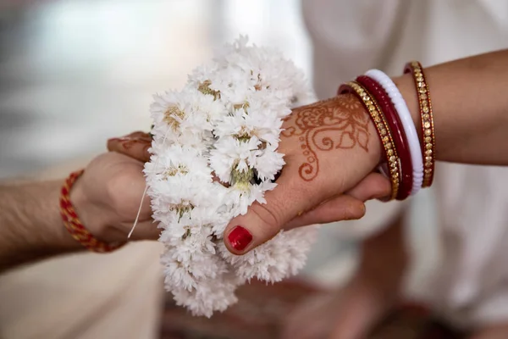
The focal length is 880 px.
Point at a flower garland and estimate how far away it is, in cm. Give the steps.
Pixel: (221, 174)
Edge pixels: (203, 313), (241, 36)
Apparent span = √((241 − 203)² + (313 − 36)²) = 280 px
Real span ≈ 14.4 cm
Distance from the camera = focal length × real span / apparent span = 880 × 14.4 / 280 = 45.3 cm
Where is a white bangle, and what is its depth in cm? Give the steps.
Pixel: (405, 125)
Edge pixels: (378, 69), (421, 187)
Apparent span = √((421 − 378)² + (187 − 69)²) = 126 px
Real span ≈ 6.8 cm
Distance from the camera = focal length × real span / apparent span = 880 × 6.8 / 126 = 47.5 cm
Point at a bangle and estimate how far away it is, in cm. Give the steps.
Pixel: (425, 120)
Edge pixels: (416, 61), (431, 185)
Apparent span = √((431 − 416)² + (185 − 61)²) = 125 px
Real span ≈ 6.8 cm
Distance from the camera = focal length × real span / apparent span = 880 × 6.8 / 125 = 47.9 cm
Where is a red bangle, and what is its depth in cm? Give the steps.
Pixel: (394, 132)
Edge pixels: (367, 76), (410, 193)
Apparent span = √((410 − 367)² + (193 − 76)²) = 125 px
Real span ≈ 6.7 cm
Distance from the camera = focal length × real span / apparent span = 880 × 6.7 / 125 = 47.2 cm
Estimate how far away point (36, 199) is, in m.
0.56
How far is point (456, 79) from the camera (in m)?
0.50
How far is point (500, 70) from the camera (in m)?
0.50
